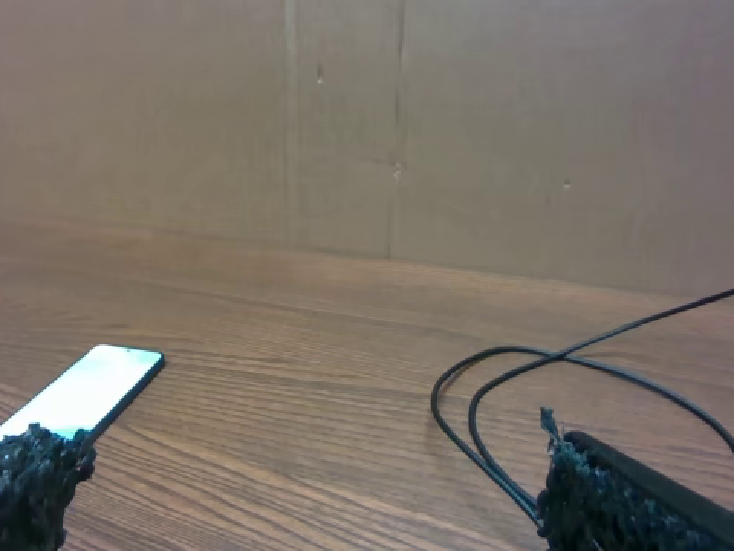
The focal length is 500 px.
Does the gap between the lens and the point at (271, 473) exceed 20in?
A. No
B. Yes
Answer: A.
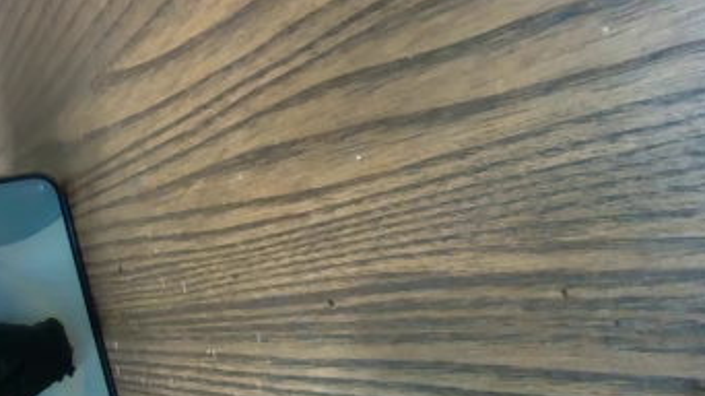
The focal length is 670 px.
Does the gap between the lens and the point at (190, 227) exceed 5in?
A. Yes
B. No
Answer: A.
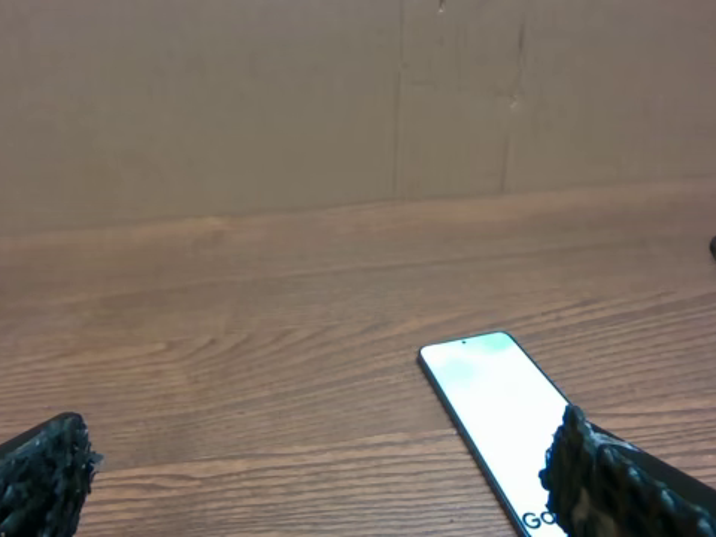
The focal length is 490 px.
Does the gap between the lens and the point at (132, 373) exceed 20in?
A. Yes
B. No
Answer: B.
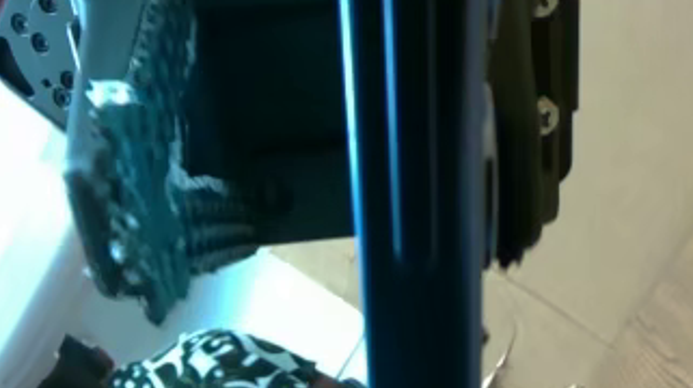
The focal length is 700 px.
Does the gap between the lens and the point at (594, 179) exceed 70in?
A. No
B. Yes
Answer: A.
